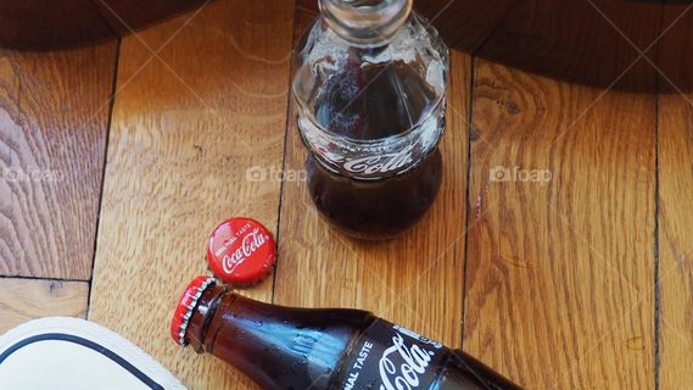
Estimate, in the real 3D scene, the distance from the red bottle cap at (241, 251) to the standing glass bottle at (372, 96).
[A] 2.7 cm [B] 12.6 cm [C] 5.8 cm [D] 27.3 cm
B
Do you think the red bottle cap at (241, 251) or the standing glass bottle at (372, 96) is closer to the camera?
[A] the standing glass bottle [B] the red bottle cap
A
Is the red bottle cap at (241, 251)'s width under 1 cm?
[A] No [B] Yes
A
